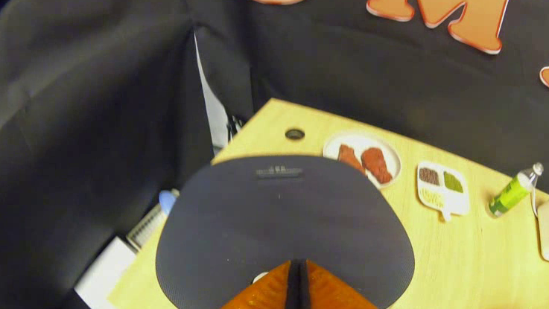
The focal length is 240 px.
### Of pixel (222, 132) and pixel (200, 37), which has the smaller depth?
pixel (200, 37)

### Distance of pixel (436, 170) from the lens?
Around 54 cm.

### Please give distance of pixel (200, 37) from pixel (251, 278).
Straight line: 97 cm.

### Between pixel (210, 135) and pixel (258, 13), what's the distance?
roughly 87 cm

